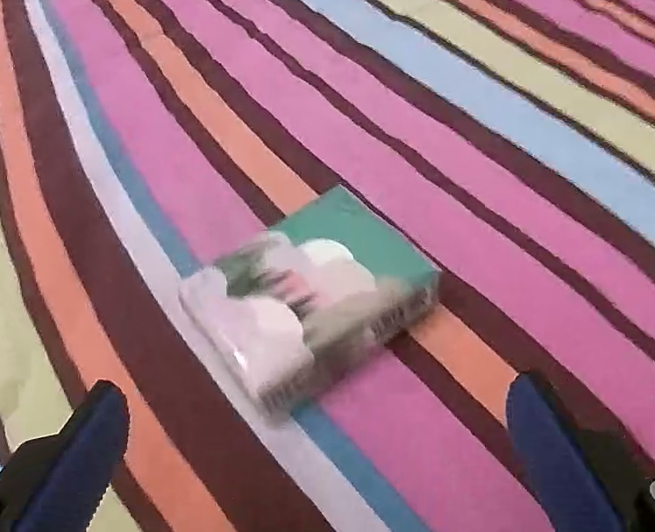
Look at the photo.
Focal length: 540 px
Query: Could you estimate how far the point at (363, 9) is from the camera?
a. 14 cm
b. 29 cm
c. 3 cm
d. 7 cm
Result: b
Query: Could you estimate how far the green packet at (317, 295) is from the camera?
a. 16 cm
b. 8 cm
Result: a
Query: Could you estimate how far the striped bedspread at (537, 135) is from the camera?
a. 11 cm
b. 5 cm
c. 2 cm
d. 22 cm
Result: d
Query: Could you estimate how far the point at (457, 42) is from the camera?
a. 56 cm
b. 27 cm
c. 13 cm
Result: b
